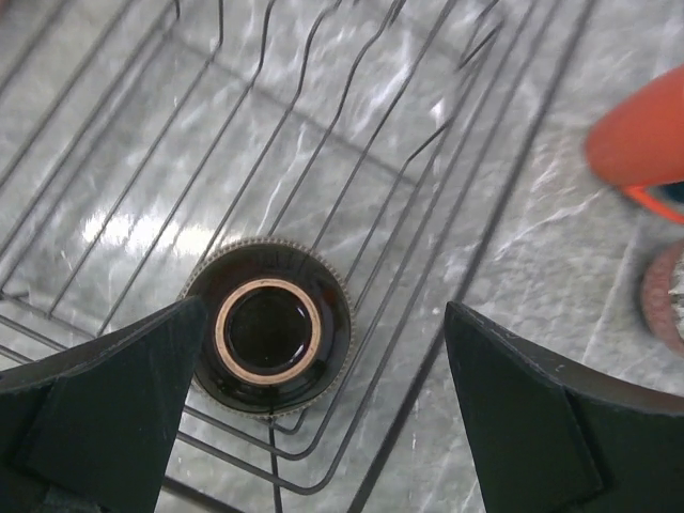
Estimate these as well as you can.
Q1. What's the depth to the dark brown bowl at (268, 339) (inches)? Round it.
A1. 8 in

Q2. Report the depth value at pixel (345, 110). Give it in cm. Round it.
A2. 32 cm

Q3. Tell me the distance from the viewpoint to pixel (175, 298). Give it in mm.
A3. 284 mm

